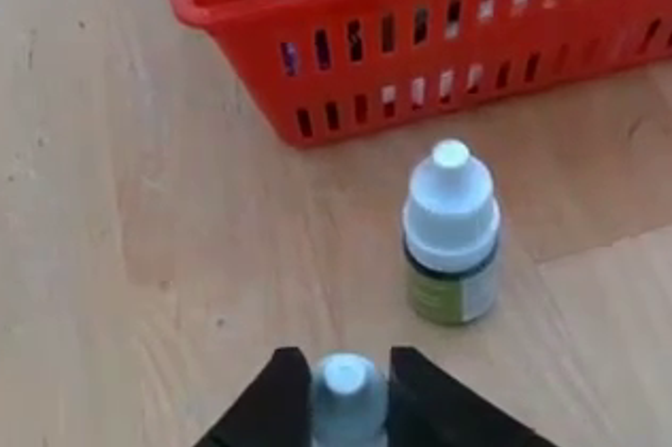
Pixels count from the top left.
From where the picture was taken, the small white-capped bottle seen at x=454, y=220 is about 12.4 centimeters away.
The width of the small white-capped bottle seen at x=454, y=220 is 1.8 centimeters.
